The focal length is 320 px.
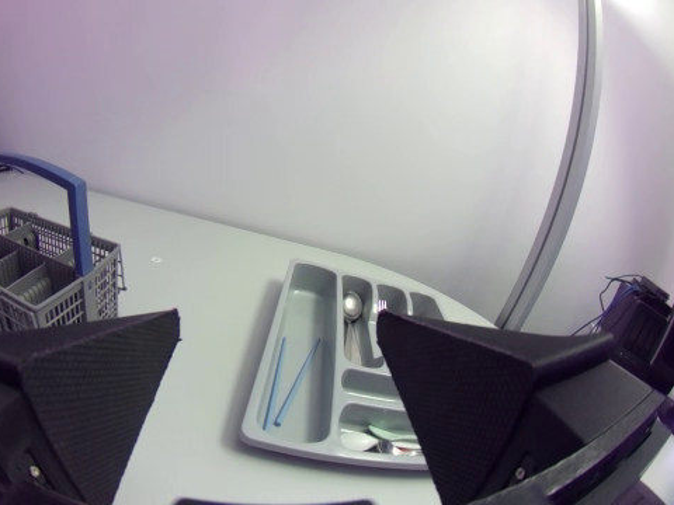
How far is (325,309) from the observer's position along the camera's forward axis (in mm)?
540

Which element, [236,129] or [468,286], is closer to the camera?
[236,129]

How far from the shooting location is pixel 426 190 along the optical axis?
794 millimetres

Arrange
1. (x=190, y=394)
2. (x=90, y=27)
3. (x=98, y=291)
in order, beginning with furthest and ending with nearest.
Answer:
(x=90, y=27)
(x=190, y=394)
(x=98, y=291)

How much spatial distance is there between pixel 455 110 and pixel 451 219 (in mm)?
289

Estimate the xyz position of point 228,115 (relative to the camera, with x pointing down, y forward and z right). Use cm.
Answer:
(-32.8, 67.9, -25.1)

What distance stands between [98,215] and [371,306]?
0.624 meters

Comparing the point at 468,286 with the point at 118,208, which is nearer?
the point at 118,208

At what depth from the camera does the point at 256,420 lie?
262 millimetres

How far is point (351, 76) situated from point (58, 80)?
0.850 m

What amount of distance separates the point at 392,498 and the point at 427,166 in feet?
2.347

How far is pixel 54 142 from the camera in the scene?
0.630 meters

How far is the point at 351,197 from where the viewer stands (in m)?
0.785

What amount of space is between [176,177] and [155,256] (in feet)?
0.971

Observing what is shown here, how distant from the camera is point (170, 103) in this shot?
648mm

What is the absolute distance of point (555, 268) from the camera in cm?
88.5

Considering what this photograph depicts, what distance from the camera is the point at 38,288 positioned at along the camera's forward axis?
21.0 cm

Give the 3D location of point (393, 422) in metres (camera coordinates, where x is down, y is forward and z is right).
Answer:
(0.193, 0.324, 0.071)

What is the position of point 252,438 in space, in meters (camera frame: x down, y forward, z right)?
(0.167, 0.242, -0.068)

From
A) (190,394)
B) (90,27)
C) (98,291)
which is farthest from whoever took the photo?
(90,27)

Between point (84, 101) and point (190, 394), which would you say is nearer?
point (190, 394)

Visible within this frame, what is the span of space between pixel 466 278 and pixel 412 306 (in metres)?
0.418

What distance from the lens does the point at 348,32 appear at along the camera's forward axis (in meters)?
0.626
